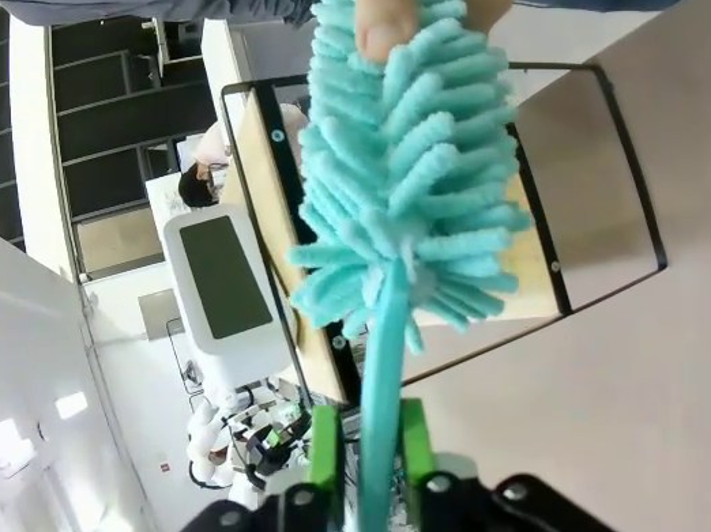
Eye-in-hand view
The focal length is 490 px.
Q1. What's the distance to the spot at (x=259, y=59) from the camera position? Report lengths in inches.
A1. 86.1 in

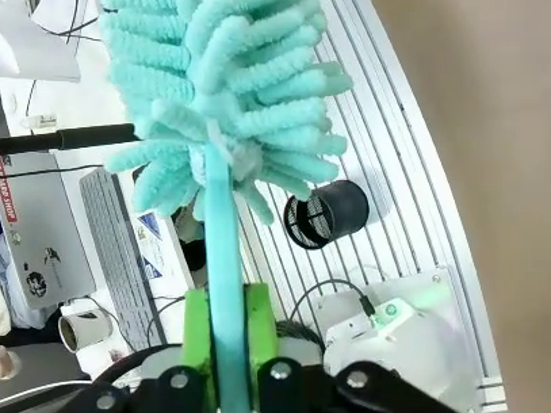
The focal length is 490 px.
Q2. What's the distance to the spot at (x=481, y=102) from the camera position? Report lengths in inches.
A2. 17.2 in

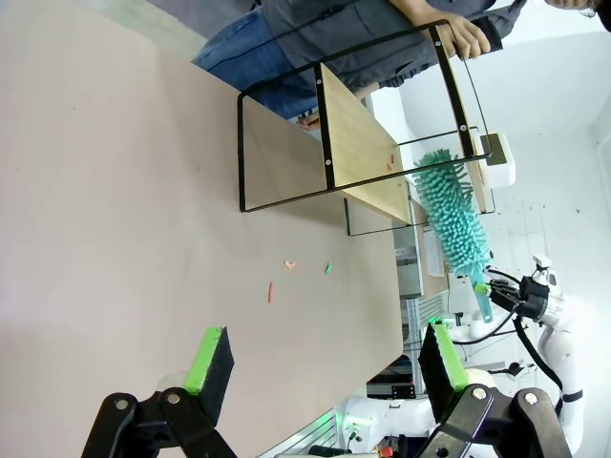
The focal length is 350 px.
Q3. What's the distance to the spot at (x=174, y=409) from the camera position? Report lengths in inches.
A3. 3.4 in

